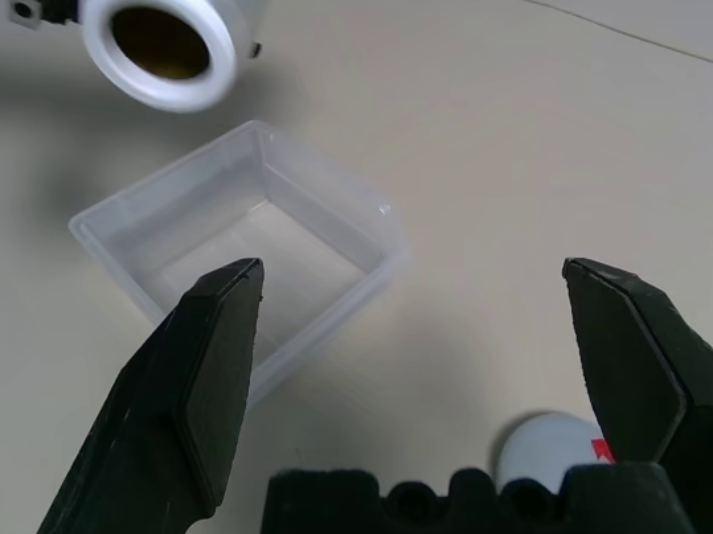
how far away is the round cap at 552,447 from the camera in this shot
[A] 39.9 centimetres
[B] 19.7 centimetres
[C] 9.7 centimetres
[B]
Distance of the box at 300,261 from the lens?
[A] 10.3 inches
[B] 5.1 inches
[A]
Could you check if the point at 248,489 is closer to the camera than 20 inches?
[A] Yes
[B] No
[A]
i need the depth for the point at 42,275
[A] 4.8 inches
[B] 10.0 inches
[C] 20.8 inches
[B]
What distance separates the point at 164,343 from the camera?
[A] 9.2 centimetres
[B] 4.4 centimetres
[A]
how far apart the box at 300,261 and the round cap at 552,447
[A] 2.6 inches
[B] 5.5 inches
[B]
